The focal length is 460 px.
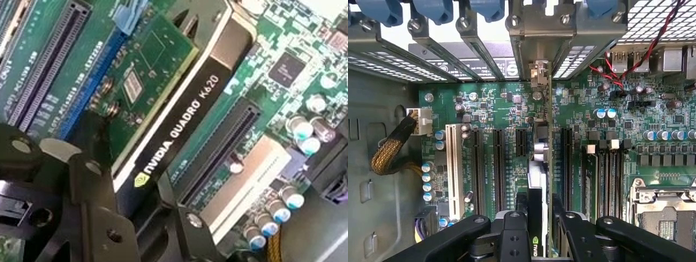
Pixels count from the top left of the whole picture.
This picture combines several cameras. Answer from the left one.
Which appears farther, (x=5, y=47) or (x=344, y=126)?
(x=344, y=126)

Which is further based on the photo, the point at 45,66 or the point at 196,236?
the point at 45,66

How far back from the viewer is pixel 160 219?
0.132 m

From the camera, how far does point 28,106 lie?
0.180 meters

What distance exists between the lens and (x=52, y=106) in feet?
0.607

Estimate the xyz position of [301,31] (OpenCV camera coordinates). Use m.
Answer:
(0.049, -0.039, 0.194)

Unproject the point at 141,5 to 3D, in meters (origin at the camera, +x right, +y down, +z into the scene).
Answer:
(-0.013, -0.046, 0.173)

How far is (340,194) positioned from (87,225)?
0.137 metres

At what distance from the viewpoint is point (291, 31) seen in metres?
0.193

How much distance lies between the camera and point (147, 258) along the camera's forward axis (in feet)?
0.420

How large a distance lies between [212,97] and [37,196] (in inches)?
2.06

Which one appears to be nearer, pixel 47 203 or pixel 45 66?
pixel 47 203

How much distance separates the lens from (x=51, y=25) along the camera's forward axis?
172 millimetres

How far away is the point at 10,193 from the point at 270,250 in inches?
6.39

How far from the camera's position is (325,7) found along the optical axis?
0.601 ft

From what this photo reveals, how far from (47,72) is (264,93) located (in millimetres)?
91

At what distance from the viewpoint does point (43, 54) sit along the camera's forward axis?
0.571 feet
